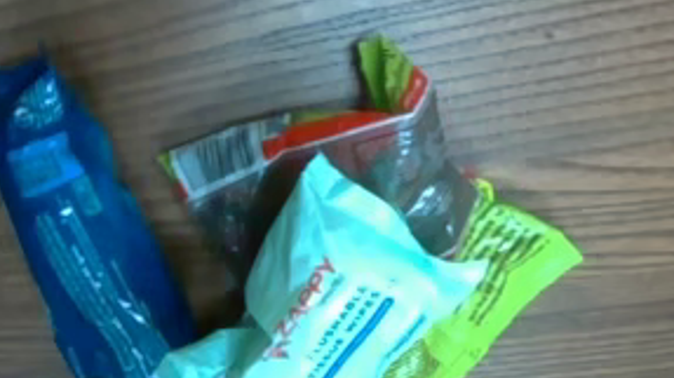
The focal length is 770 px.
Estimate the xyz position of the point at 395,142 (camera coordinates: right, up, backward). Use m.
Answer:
(0.021, 0.017, -0.273)

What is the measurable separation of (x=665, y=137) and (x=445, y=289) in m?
0.145

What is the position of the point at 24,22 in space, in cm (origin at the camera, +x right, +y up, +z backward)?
(-12.1, 6.5, -30.1)

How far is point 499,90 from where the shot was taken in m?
0.329

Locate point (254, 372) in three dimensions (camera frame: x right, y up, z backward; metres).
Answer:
(-0.028, -0.064, -0.272)

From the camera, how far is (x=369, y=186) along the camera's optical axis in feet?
0.901

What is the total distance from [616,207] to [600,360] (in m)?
0.075

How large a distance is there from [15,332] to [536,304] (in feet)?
0.748

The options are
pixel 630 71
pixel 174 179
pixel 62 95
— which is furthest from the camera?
pixel 630 71

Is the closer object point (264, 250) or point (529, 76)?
point (264, 250)

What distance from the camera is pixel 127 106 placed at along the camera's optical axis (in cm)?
31.2

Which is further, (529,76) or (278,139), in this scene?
(529,76)

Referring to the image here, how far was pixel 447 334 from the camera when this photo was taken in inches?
12.45

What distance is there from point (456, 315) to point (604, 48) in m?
0.135

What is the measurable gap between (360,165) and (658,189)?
0.160 metres

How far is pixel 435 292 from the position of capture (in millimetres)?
272

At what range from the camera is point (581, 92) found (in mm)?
334

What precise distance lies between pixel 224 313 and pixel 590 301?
169 mm

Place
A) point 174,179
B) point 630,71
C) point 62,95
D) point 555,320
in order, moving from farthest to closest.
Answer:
point 555,320 > point 630,71 > point 174,179 > point 62,95

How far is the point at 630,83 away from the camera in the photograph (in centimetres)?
33.6

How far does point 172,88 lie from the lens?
1.026 feet

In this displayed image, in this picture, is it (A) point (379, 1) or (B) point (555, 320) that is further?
(B) point (555, 320)

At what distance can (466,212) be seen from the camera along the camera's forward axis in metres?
0.292
